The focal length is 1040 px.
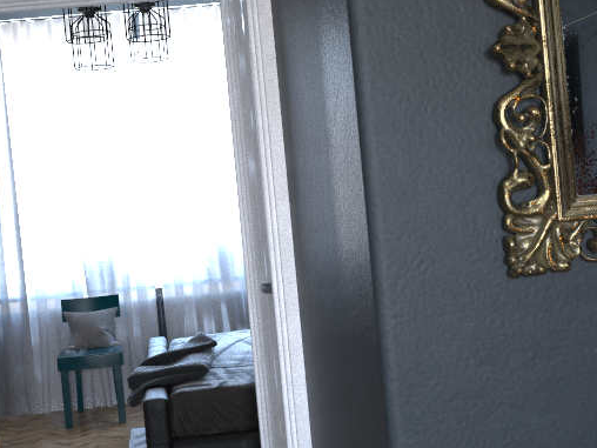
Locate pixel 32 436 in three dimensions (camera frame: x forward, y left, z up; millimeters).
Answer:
(6588, 1700, -1359)

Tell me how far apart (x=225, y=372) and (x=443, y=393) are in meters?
3.26

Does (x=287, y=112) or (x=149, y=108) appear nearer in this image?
(x=287, y=112)

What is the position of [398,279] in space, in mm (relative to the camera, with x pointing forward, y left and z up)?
(1796, -170, -94)

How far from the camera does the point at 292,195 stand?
2.80 meters

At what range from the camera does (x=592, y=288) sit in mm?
1841

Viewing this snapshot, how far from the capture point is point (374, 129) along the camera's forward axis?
5.85 feet

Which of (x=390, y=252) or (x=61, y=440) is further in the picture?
(x=61, y=440)

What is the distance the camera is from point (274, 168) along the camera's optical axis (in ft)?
9.41

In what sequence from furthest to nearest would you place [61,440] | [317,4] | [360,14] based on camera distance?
[61,440]
[317,4]
[360,14]

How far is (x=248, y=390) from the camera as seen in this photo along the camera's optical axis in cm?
477

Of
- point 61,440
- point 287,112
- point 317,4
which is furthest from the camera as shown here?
point 61,440

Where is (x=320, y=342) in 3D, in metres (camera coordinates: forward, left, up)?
(2.53, -0.05, -0.29)

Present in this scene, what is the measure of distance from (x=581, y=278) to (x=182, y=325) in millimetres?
5726

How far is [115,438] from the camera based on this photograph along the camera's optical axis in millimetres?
6372

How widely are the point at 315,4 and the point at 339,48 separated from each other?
248 mm

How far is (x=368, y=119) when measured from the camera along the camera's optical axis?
5.85 ft

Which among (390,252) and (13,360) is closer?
(390,252)

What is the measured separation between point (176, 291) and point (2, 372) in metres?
1.36

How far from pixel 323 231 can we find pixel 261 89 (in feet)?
2.31

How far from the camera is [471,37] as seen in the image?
1.80 metres

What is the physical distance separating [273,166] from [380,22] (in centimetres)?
112

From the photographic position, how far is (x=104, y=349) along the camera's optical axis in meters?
6.89
